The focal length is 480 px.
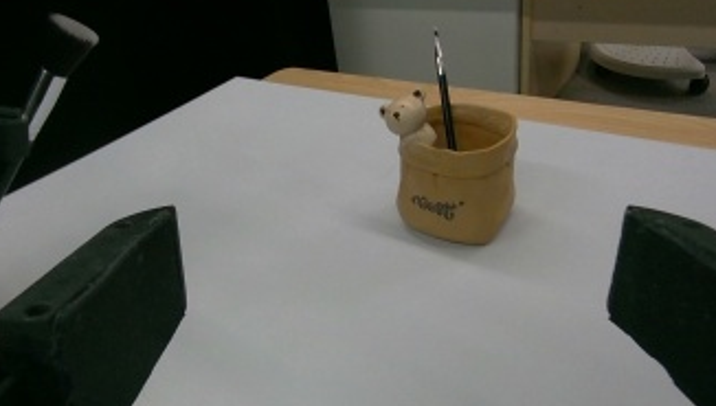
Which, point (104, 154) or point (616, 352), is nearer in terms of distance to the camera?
point (616, 352)

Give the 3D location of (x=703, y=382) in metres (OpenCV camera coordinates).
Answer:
(0.054, 0.028, 0.076)

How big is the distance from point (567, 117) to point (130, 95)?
1.26m

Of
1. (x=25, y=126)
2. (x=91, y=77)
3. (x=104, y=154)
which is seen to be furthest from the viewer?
(x=91, y=77)

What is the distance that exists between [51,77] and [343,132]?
11.31 inches

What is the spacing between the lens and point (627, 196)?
0.35m

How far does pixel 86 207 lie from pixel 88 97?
0.98 metres

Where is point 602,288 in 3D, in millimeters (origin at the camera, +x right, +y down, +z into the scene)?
(146, 51, 285)

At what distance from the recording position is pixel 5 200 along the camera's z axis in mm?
499

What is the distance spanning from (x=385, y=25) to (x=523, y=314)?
158.8cm

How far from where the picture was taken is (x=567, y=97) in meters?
1.80

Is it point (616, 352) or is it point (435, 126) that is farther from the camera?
point (435, 126)

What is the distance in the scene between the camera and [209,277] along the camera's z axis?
1.150 ft

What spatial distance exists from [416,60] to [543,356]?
5.184ft

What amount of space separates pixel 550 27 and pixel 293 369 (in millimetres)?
1473

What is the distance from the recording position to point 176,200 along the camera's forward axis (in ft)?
1.47

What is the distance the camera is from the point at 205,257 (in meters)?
0.37

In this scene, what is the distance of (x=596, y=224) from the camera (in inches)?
13.07

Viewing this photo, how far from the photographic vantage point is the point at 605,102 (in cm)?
172.7

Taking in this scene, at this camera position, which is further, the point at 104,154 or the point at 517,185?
the point at 104,154

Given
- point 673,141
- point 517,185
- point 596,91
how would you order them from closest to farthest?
1. point 517,185
2. point 673,141
3. point 596,91

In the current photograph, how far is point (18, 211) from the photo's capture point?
1.554 ft

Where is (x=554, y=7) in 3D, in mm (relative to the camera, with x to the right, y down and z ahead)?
(583, -581, 1408)
